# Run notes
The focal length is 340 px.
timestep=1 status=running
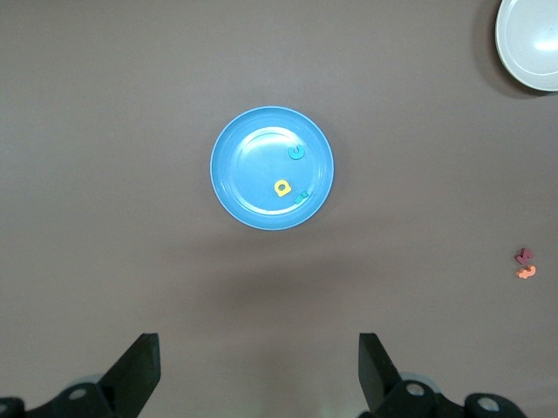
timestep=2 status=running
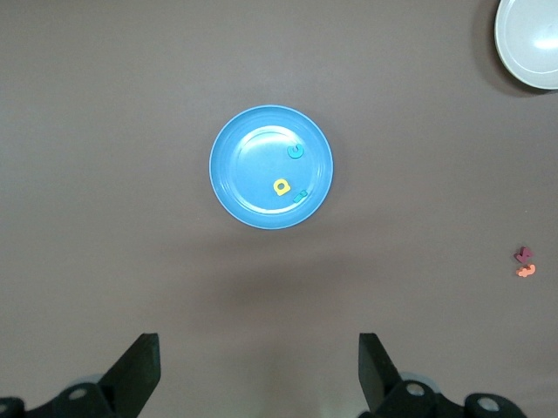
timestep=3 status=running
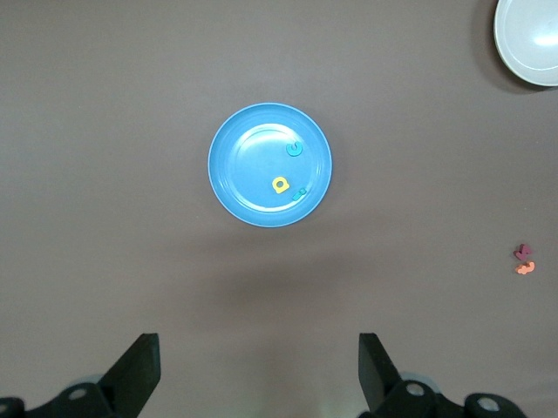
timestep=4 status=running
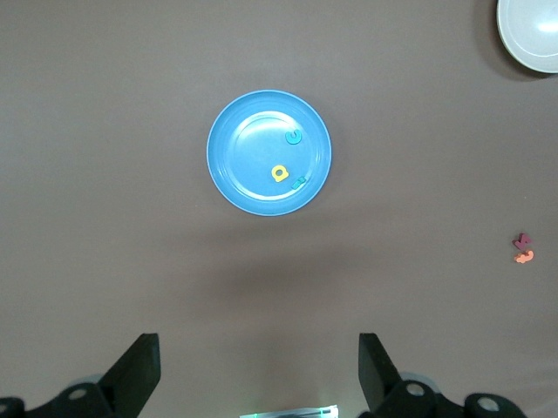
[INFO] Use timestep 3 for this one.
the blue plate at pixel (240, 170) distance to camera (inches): 21.9
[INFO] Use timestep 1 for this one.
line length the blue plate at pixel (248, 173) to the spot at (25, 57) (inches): 15.5
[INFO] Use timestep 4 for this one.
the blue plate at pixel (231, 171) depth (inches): 21.9
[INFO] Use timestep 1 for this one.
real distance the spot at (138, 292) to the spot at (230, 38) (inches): 17.9
